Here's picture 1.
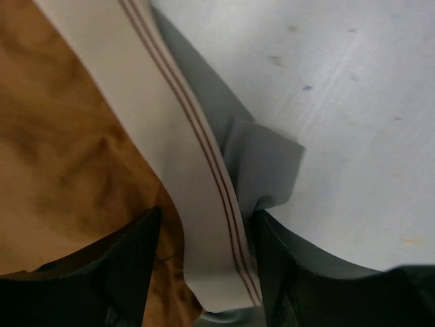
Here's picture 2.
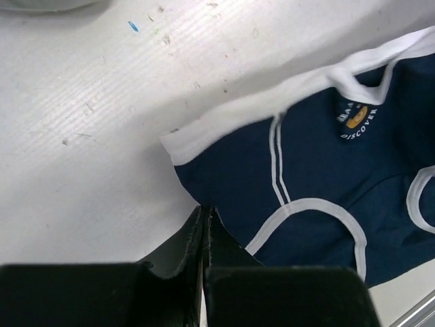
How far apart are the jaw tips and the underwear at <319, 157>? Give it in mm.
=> 91 millimetres
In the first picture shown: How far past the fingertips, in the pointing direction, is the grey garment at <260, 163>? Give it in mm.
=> 9 millimetres
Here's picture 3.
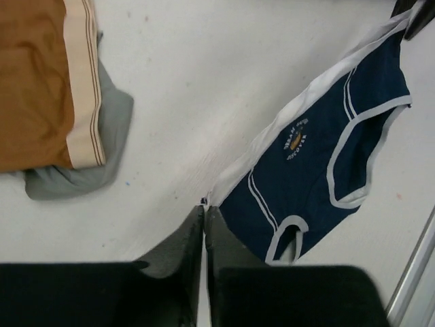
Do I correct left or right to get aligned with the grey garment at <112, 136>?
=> Left
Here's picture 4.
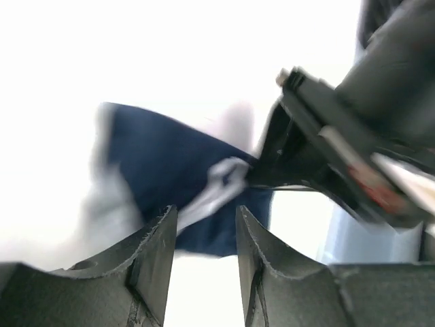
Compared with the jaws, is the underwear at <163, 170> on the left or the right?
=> Left
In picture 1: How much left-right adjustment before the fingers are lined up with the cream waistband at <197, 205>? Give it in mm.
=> Left by 4 millimetres
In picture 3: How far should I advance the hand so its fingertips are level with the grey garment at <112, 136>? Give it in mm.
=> 172 millimetres
